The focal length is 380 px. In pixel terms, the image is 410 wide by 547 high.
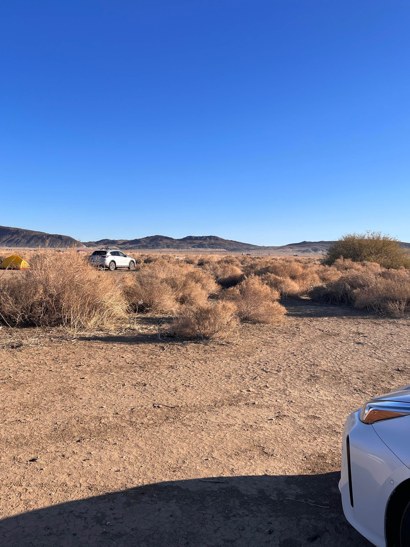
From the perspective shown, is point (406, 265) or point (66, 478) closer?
point (66, 478)

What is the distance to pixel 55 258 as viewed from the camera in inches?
339

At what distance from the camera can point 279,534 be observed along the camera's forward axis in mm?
2528

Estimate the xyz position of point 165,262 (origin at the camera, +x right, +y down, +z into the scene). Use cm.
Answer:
(-273, -76, 2634)

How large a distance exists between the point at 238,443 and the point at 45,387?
2.79 metres

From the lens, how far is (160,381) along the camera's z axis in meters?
5.46

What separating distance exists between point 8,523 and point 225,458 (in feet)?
5.75

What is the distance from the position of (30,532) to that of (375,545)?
7.01 feet

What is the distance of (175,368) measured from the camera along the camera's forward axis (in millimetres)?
6088

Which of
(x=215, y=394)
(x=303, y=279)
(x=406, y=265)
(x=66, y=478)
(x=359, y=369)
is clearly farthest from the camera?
(x=406, y=265)

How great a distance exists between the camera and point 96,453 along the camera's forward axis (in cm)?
350

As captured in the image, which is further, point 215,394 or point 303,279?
point 303,279

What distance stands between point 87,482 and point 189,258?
41.3 m

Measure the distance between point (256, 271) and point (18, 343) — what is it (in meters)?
13.1

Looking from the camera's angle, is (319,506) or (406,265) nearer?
(319,506)

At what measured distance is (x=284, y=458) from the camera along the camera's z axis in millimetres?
3513

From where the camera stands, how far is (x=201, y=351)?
7027 millimetres

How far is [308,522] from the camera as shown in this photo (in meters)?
2.64

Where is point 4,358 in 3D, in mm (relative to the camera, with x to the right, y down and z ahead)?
(-3255, 1378, 6220)

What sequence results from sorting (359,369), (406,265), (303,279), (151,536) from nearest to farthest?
(151,536), (359,369), (303,279), (406,265)

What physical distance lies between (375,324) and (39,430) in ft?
28.5

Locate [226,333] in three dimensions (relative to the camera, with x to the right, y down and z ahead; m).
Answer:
(0.45, 1.24, 7.86)

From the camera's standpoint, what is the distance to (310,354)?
276 inches
